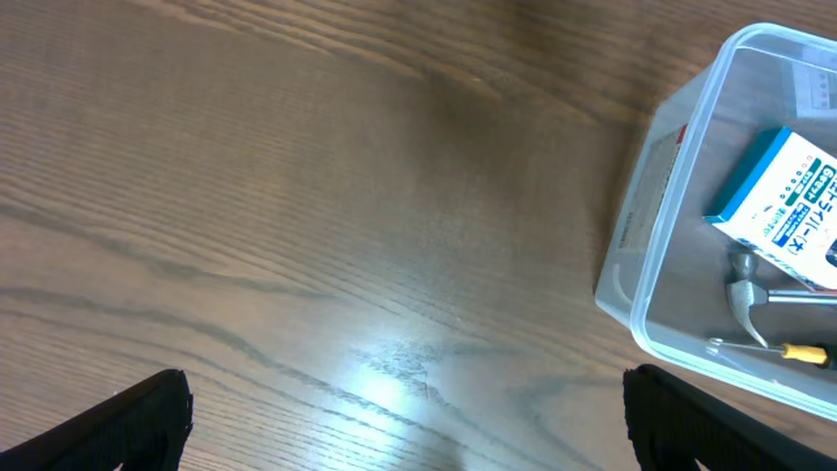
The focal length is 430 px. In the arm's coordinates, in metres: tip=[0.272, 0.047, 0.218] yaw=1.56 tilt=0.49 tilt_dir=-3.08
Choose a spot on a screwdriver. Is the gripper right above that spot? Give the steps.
Screwdriver: pixel (801, 353)
Spot straight below the gripper: (431, 290)
Gap right in the picture ≈ 0.266 m
Gap up in the picture ≈ -0.041 m
Picture right, in the arm's axes = (cos(yaw), sin(yaw)) = (cos(1.56), sin(1.56)) = (0.011, 1.000)
Picture up, in the arm's axes = (-sin(yaw), cos(yaw)) = (-1.000, 0.011)
Move = gap right × picture right + gap up × picture up = 0.266 × (0.011, 1.000) + (-0.041) × (-1.000, 0.011) = (0.044, 0.266) m
Goal = tip + move = (0.272, 0.047) + (0.044, 0.266) = (0.316, 0.313) m
Length of the move = √(0.044² + 0.266²) = 0.270 m
Lined up (within 0.02 m)? 0.270 ≥ 0.02, so no
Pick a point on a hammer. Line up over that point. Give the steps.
Hammer: pixel (748, 295)
Spot straight below the gripper: (431, 290)
Gap right in the picture ≈ 0.234 m
Gap up in the picture ≈ 0.001 m
Picture right, in the arm's axes = (cos(yaw), sin(yaw)) = (cos(1.56), sin(1.56)) = (0.011, 1.000)
Picture up, in the arm's axes = (-sin(yaw), cos(yaw)) = (-1.000, 0.011)
Move = gap right × picture right + gap up × picture up = 0.234 × (0.011, 1.000) + 0.001 × (-1.000, 0.011) = (0.002, 0.234) m
Goal = tip + move = (0.272, 0.047) + (0.002, 0.234) = (0.274, 0.281) m
Length of the move = √(0.002² + 0.234²) = 0.234 m
Lined up before the move (within 0.02 m)? 0.234 ≥ 0.02, so no
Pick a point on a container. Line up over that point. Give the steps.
Container: pixel (765, 87)
Spot straight below the gripper: (431, 290)
Gap right in the picture ≈ 0.230 m
Gap up in the picture ≈ 0.146 m
Picture right, in the arm's axes = (cos(yaw), sin(yaw)) = (cos(1.56), sin(1.56)) = (0.011, 1.000)
Picture up, in the arm's axes = (-sin(yaw), cos(yaw)) = (-1.000, 0.011)
Move = gap right × picture right + gap up × picture up = 0.230 × (0.011, 1.000) + 0.146 × (-1.000, 0.011) = (-0.143, 0.232) m
Goal = tip + move = (0.272, 0.047) + (-0.143, 0.232) = (0.129, 0.279) m
Length of the move = √((-0.143)² + 0.232²) = 0.273 m
Lined up before the move (within 0.02 m)? 0.273 ≥ 0.02, so no
